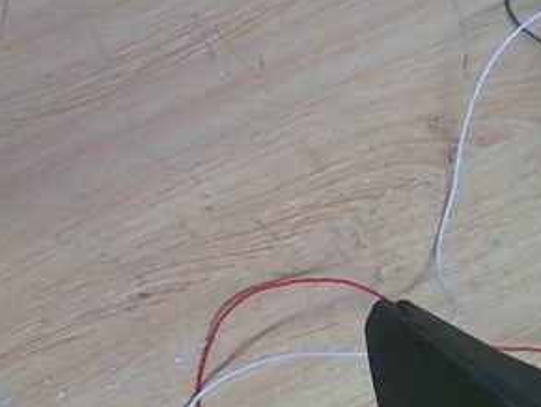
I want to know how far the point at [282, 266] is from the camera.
39.8 cm

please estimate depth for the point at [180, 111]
41.8 cm

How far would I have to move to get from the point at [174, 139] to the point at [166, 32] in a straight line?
6.8 cm

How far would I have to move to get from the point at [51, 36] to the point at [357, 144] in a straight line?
18.9 cm

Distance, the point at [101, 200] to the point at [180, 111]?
6.9 cm

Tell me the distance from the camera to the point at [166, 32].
43.3 cm

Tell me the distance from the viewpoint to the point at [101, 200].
39.6 cm

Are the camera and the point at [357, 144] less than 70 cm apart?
yes

